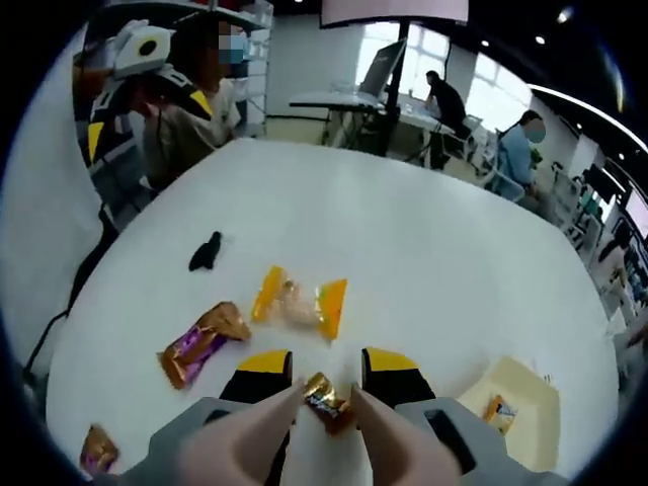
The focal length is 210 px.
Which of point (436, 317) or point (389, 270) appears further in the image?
point (389, 270)

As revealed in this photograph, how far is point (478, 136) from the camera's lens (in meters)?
3.00

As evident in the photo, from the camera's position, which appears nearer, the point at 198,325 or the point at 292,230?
the point at 198,325

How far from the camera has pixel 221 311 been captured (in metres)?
0.14

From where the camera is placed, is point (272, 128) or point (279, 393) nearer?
point (279, 393)

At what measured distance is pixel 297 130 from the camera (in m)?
3.18

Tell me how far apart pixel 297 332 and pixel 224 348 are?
0.06 m

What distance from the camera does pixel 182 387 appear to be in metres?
0.10

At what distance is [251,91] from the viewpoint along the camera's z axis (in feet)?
7.84

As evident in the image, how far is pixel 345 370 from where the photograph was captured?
0.14 meters

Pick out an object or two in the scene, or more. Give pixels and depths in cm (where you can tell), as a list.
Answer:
- purple-orange packet (203, 343): 12.1 cm
- small gold-wrapped candy (325, 397): 11.9 cm
- orange candy (498, 410)
- yellow packet (299, 301): 16.0 cm
- cream container (527, 404)

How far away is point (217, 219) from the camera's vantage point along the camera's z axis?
0.24m

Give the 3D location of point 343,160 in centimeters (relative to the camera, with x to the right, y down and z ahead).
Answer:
(3.2, -18.5, 41.1)

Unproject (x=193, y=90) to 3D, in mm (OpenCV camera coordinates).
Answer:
(-175, -209, 178)

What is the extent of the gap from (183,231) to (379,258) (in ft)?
0.77

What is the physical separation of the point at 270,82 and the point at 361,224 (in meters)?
4.65

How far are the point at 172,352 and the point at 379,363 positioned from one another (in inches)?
5.48

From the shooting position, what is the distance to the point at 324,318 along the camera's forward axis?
15.3 centimetres
